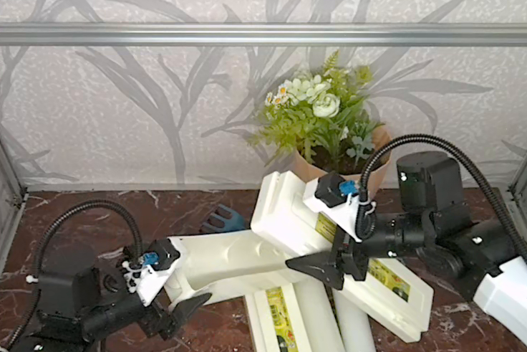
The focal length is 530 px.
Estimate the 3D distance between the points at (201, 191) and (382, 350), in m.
0.542
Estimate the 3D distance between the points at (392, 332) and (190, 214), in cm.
55.6
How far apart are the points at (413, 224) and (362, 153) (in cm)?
48.3
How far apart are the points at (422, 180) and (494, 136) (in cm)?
70.2
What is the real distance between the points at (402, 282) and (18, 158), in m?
0.892
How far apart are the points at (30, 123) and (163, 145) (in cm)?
28.5
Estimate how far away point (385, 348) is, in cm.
97.7
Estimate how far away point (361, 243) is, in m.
0.646
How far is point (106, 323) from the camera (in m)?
0.649
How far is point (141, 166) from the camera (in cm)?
123.0
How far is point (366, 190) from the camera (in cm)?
61.0
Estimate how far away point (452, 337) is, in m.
0.990
